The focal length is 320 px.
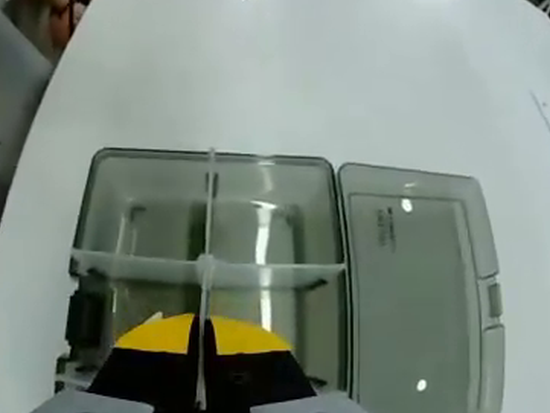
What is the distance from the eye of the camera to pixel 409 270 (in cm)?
16.0

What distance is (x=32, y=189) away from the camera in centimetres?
16.2

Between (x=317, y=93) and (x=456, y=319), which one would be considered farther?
(x=317, y=93)

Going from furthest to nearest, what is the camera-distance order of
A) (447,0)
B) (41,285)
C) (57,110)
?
(447,0), (57,110), (41,285)

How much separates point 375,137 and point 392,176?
0.211 ft

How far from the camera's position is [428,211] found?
176mm

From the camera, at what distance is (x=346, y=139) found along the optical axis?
22.0cm

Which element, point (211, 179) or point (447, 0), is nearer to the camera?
point (211, 179)

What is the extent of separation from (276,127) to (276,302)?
4.47 inches

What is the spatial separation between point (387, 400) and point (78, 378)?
13.8cm

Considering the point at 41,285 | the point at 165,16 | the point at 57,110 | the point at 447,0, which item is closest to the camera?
the point at 41,285

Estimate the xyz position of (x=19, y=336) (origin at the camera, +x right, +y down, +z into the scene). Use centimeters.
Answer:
(-13.5, 7.9, 12.7)

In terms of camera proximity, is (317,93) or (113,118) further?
(317,93)

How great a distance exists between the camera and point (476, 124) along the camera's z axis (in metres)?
0.26

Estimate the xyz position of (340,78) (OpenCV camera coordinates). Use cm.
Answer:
(5.7, -10.1, 24.6)

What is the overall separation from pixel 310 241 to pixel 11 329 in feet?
0.57

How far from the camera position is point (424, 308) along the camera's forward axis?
155 millimetres

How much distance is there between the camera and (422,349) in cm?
14.6

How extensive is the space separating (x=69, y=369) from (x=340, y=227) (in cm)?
13.0

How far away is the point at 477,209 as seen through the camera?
0.595 feet

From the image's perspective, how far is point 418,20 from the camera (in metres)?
0.32

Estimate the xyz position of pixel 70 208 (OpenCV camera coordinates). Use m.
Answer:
(-0.120, 0.003, 0.163)

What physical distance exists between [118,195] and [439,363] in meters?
0.20
